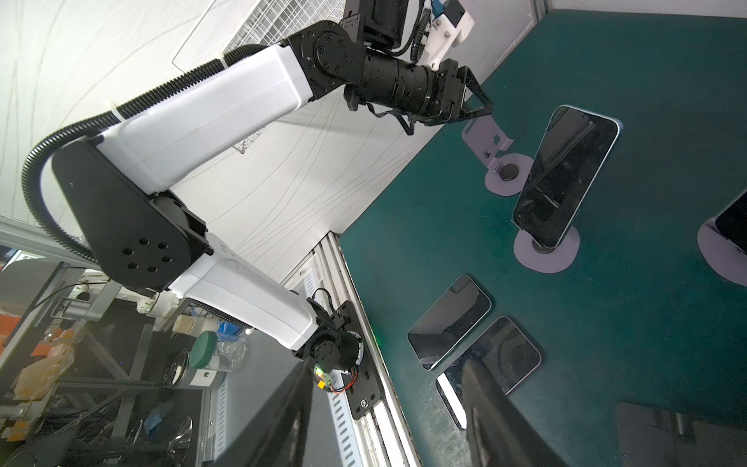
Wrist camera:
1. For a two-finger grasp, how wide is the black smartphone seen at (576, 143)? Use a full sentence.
Measured across, the black smartphone seen at (576, 143) comes to 2.6 inches.
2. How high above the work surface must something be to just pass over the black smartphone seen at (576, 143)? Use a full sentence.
Measured up from the work surface, the highest point of the black smartphone seen at (576, 143) is at 6.5 inches.
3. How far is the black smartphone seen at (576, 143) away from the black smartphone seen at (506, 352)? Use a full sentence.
The actual distance between the black smartphone seen at (576, 143) and the black smartphone seen at (506, 352) is close to 10.3 inches.
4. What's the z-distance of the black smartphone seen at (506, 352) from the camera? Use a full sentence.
Measured from the camera, the black smartphone seen at (506, 352) is 14.2 inches away.
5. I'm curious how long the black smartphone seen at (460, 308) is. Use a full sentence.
The estimate for the length of the black smartphone seen at (460, 308) is 5.8 inches.
